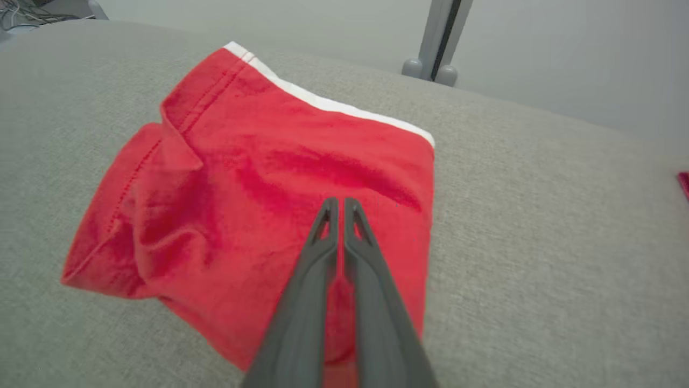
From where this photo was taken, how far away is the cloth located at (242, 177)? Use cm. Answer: Approx. 14 cm
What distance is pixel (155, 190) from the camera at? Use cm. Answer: Approx. 11 cm
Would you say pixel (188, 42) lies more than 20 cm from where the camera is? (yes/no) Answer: Yes
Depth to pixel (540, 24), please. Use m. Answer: Approx. 0.41 m
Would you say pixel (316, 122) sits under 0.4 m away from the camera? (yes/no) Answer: Yes
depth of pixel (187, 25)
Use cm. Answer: Approx. 68 cm
